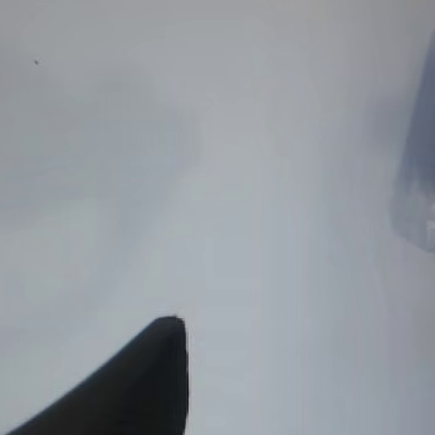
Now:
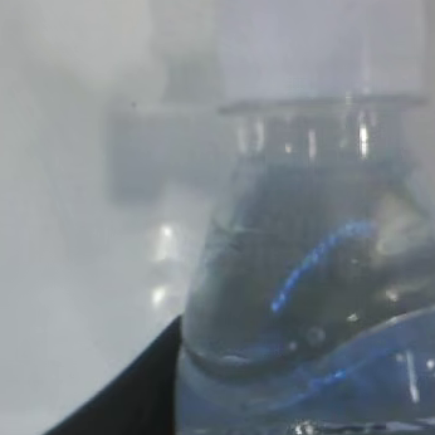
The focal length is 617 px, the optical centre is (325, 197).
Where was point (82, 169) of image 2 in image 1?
out of view
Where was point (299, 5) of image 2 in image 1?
out of view
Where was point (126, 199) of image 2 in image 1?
out of view
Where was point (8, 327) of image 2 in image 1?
[397, 8]
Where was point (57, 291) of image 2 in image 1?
out of view
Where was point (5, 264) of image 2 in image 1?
out of view
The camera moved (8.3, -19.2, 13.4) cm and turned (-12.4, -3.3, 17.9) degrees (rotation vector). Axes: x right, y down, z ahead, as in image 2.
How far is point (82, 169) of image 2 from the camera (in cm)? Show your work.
Same point in image 1: out of view, so can't triangulate
Estimated depth ≈ 13.3 cm
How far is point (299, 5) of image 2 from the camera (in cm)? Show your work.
Same point in image 1: out of view, so can't triangulate
Estimated depth ≈ 12.5 cm
